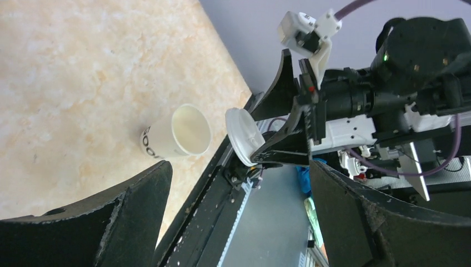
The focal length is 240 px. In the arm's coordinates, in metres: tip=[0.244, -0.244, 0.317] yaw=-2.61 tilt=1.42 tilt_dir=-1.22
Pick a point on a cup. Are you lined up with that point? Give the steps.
Cup: at (165, 133)
Where the gripper would land if lowered vertically: (65, 211)
Offset right in the image ≈ 0.077 m
Offset up in the image ≈ 0.119 m
Image right, in the arm's axes = (cos(yaw), sin(yaw)) = (cos(-2.61), sin(-2.61)) = (-0.862, -0.507)
Image up, in the arm's axes = (-sin(yaw), cos(yaw)) = (0.507, -0.862)
Move = offset right * image right + offset up * image up = 0.077 * (-0.862, -0.507) + 0.119 * (0.507, -0.862) = (-0.006, -0.142) m
New position = tip + move = (0.244, -0.244) + (-0.006, -0.142) = (0.238, -0.386) m
Length of the move = sqrt((-0.006)^2 + (-0.142)^2) = 0.142 m
Lined up (within 0.02 m)? 0.142 >= 0.02, so no
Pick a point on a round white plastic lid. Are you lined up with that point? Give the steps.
Round white plastic lid: at (244, 133)
Where the gripper would land if lowered vertically: (65, 211)
Offset right in the image ≈ 0.118 m
Offset up in the image ≈ 0.094 m
Image right, in the arm's axes = (cos(yaw), sin(yaw)) = (cos(-2.61), sin(-2.61)) = (-0.862, -0.507)
Image up, in the arm's axes = (-sin(yaw), cos(yaw)) = (0.507, -0.862)
Move = offset right * image right + offset up * image up = 0.118 * (-0.862, -0.507) + 0.094 * (0.507, -0.862) = (-0.054, -0.141) m
New position = tip + move = (0.244, -0.244) + (-0.054, -0.141) = (0.190, -0.385) m
Length of the move = sqrt((-0.054)^2 + (-0.141)^2) = 0.151 m
Lined up (within 0.02 m)? 0.151 >= 0.02, so no
